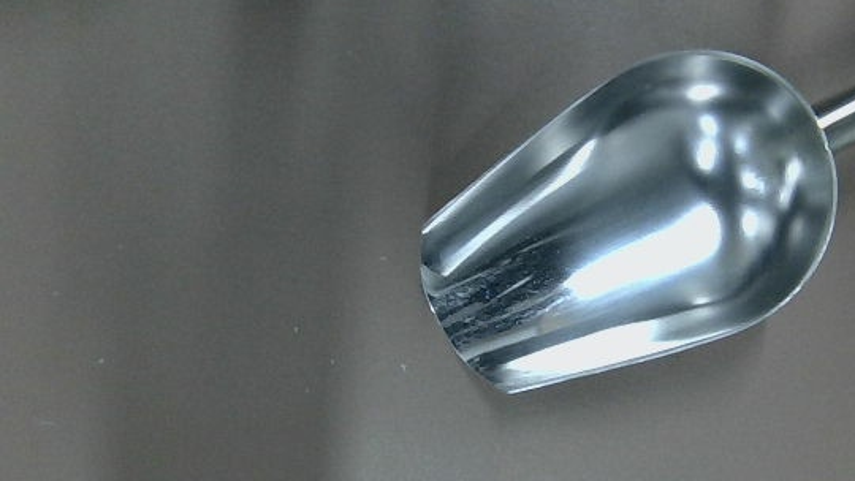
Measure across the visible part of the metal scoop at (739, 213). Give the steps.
Real size ≈ 9.2 cm
Opposite edges: (685, 52), (772, 312)
Apparent size = √((772 − 685)² + (312 − 52)²) = 274 px
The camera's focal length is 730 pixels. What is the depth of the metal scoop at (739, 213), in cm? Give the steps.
Depth = focal length × real size ÷ apparent size = 730 × 9.2 ÷ 274 = 24.5 cm
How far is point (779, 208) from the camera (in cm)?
25.4
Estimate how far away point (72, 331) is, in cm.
27.7
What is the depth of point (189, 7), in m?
0.268
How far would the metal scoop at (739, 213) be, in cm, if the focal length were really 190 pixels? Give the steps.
Depth = focal length × real size ÷ apparent size = 190 × 9.2 ÷ 274 = 6.4 cm
